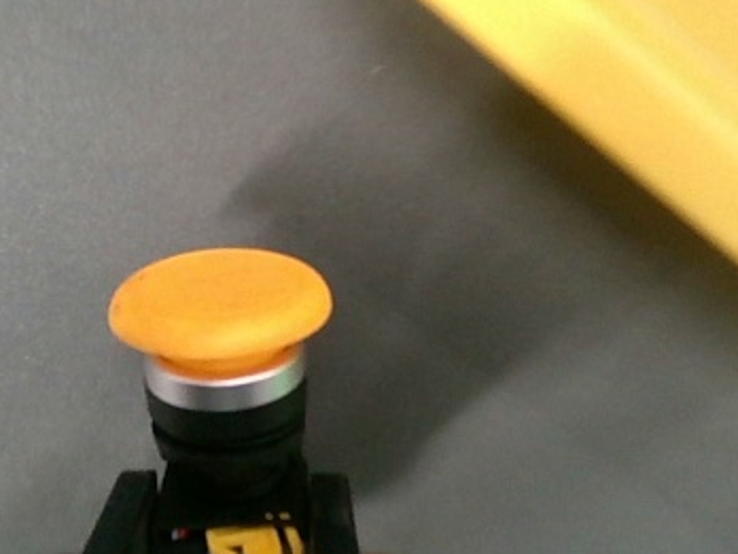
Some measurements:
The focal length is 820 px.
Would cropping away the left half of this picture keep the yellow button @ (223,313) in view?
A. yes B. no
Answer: B.
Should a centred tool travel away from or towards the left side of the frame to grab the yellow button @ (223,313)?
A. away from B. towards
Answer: B.
